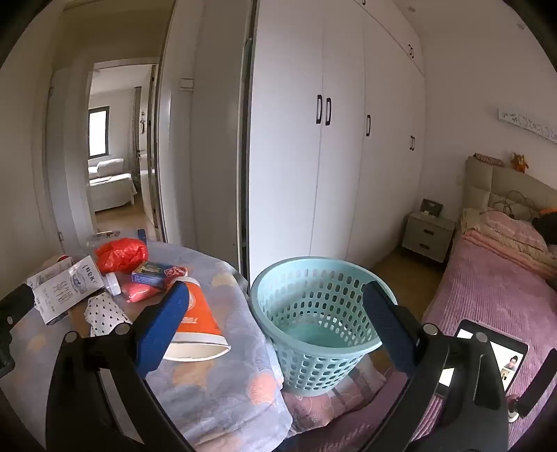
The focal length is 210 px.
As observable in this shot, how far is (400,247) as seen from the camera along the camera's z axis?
2.001 metres

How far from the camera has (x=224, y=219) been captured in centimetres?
82.8

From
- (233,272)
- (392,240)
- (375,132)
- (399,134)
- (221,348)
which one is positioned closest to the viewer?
(221,348)

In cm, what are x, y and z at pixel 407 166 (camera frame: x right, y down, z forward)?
(112.3, -51.6, 157.9)

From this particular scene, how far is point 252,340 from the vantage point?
0.824 ft

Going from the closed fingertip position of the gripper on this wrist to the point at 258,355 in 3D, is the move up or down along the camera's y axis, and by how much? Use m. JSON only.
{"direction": "down", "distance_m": 0.125}

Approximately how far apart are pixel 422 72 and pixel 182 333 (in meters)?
2.717

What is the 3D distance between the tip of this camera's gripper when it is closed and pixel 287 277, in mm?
340

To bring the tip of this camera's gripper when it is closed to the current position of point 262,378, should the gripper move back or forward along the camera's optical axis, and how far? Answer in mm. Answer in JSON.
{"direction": "forward", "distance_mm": 72}

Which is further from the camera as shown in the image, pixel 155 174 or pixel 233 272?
pixel 155 174

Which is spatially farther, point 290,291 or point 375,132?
point 375,132

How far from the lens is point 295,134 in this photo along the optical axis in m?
0.723

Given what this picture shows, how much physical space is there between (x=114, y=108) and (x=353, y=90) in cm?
526.8

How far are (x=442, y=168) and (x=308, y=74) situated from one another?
189.1 cm

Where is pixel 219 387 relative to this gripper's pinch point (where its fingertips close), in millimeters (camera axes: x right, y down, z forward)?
(-66, 141, 49)

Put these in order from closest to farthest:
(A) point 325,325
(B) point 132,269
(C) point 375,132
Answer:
1. (B) point 132,269
2. (A) point 325,325
3. (C) point 375,132

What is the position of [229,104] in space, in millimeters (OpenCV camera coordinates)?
(-166, -418, 639)

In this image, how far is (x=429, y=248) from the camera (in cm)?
167.5

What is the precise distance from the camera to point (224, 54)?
0.616 metres

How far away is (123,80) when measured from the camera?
280.6cm

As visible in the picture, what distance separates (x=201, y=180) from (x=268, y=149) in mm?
473

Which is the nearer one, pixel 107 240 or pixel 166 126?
pixel 107 240

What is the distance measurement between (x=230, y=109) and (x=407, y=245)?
6.530ft

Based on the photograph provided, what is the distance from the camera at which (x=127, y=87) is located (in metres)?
3.248

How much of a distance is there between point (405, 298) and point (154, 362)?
1.671 meters

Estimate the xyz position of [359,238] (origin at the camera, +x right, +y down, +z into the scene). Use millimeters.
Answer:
(532, 85, 1338)

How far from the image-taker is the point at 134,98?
352.9 centimetres
